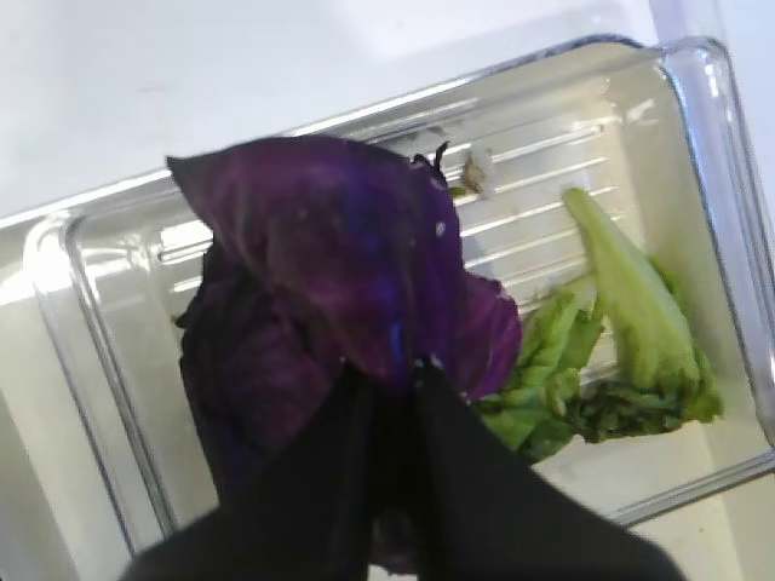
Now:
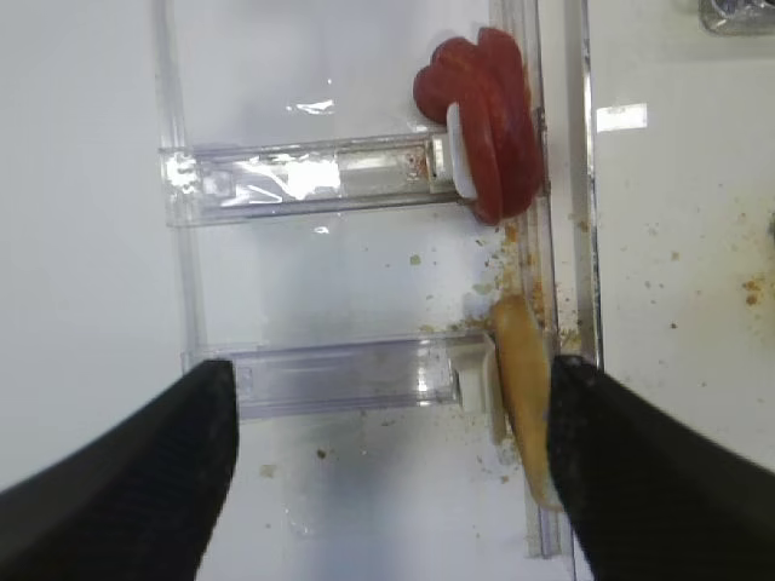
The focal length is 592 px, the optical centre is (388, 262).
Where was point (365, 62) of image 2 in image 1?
out of view
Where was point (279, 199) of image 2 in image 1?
out of view
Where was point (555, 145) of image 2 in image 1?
out of view
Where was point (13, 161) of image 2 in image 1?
out of view
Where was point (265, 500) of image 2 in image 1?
out of view
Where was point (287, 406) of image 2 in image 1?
out of view
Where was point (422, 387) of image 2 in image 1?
out of view
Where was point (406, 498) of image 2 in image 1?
out of view
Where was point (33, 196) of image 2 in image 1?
out of view
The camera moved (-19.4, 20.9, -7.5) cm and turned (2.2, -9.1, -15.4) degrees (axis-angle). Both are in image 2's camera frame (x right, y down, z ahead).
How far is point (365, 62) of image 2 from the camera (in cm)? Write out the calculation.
In image 1: out of view, so can't triangulate
Estimated depth: about 29.2 cm
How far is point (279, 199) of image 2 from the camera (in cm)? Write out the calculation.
In image 1: out of view, so can't triangulate
Estimated depth: about 29.7 cm
